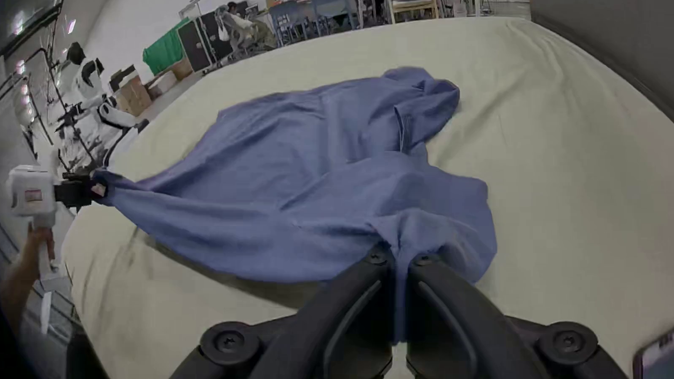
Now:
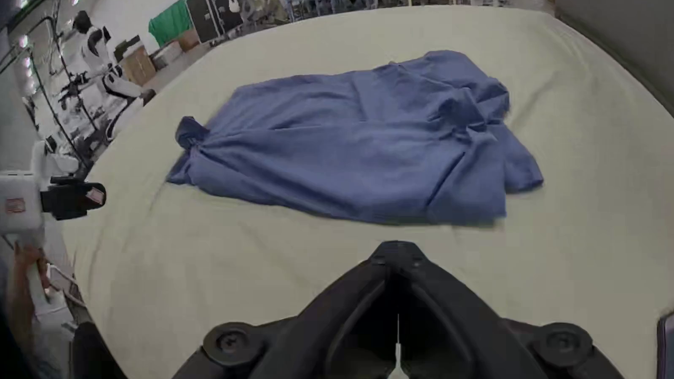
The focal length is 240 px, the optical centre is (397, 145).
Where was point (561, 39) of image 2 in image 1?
[532, 39]
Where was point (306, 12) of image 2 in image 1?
[294, 37]
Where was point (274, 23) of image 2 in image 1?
[263, 49]
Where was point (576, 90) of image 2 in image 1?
[543, 85]
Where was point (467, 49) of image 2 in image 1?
[433, 59]
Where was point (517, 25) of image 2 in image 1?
[488, 31]
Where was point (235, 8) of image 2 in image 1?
[225, 36]
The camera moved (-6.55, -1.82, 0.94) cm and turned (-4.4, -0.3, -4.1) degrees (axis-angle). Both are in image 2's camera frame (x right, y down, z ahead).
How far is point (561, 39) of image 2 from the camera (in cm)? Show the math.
Same point in image 1: (532, 39)
Lens distortion: too large to triangulate
Depth: about 62.7 cm
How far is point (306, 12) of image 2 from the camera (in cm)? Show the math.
Same point in image 1: (294, 37)
Lens distortion: too large to triangulate
Depth: about 376.1 cm
